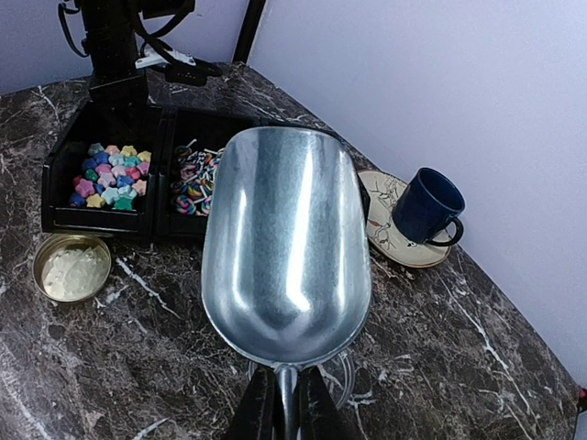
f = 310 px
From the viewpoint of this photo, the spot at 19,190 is 29.4 cm away.
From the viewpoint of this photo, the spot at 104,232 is 26.8 cm away.
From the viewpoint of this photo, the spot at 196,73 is 34.4 cm away.
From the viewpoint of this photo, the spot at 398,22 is 48.5 cm away.
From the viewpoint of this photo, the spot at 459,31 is 41.3 cm away.
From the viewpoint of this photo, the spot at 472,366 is 34.0 cm away.
